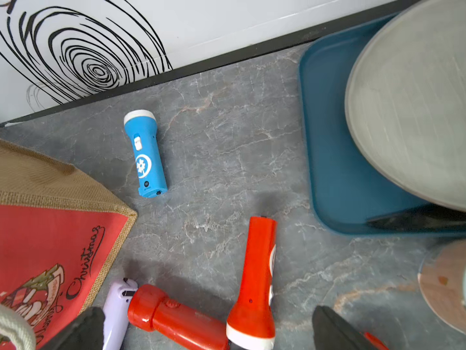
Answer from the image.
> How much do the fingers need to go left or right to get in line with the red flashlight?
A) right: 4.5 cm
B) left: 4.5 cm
A
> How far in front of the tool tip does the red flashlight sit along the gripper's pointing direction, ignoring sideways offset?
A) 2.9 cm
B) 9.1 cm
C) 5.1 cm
B
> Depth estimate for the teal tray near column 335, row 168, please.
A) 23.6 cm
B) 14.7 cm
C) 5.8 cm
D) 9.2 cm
A
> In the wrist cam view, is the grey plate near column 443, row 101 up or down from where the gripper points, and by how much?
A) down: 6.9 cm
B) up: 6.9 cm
B
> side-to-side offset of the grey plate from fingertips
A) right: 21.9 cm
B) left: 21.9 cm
A
